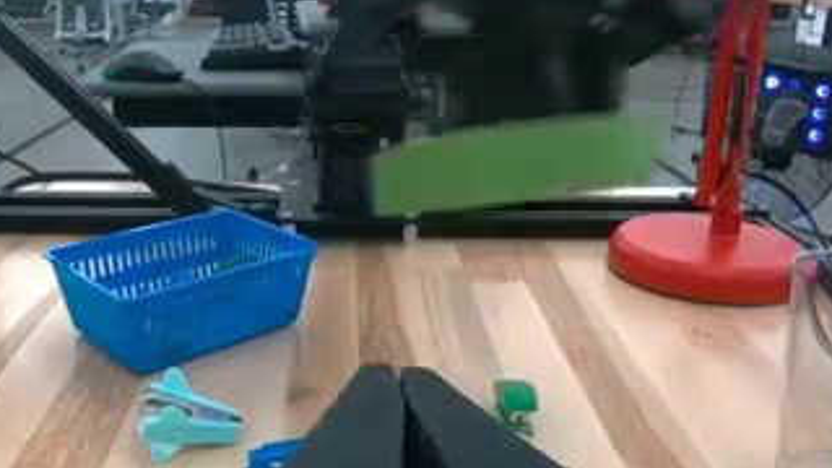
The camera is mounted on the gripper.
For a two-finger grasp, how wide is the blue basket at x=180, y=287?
158 mm.
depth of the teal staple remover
432 mm.
